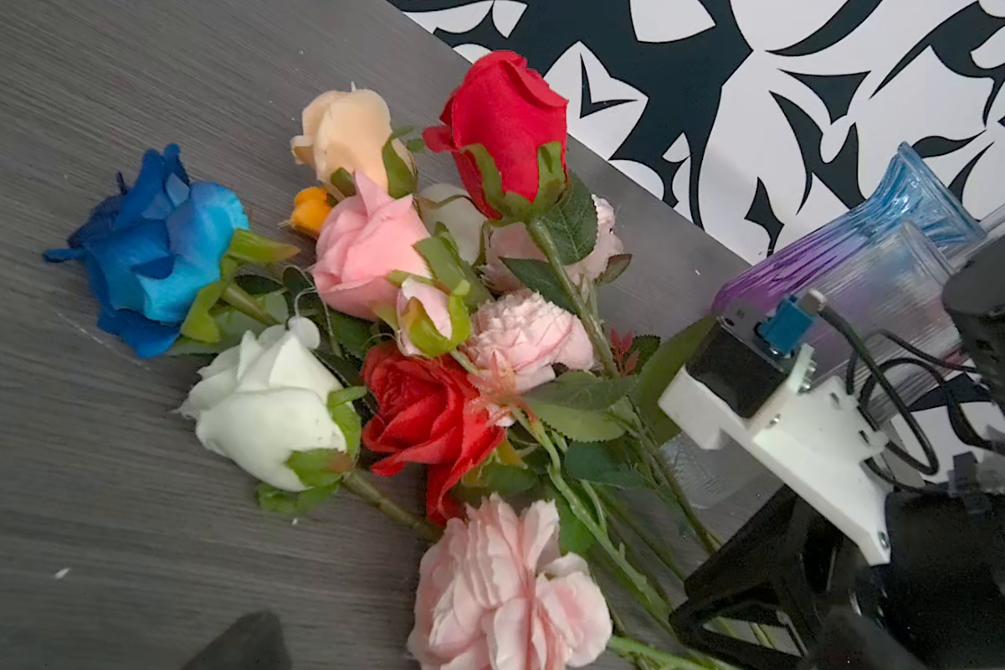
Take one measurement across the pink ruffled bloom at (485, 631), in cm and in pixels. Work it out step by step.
Physical span ≈ 6.8 cm
Edges: (420, 667), (590, 576)
Span in the image = sqrt((590 - 420)^2 + (667 - 576)^2) = 193 px
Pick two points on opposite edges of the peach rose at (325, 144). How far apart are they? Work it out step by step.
Physical span ≈ 4.3 cm
Edges: (291, 144), (384, 144)
Span in the image = 384 - 291 = 93 px
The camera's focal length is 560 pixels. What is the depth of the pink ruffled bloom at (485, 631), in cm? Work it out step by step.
Depth = focal length * physical span / span in the image = 560 * 6.8 / 193 = 19.7 cm
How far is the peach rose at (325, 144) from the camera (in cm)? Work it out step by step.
Depth = focal length * physical span / span in the image = 560 * 4.3 / 93 = 25.9 cm
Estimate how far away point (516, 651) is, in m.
0.19
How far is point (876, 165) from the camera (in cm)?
75.0
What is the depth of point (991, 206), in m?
0.81
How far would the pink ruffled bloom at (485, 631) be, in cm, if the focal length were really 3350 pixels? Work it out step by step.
Depth = focal length * physical span / span in the image = 3350 * 6.8 / 193 = 118.0 cm
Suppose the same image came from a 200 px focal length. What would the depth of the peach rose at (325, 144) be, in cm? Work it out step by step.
Depth = focal length * physical span / span in the image = 200 * 4.3 / 93 = 9.2 cm
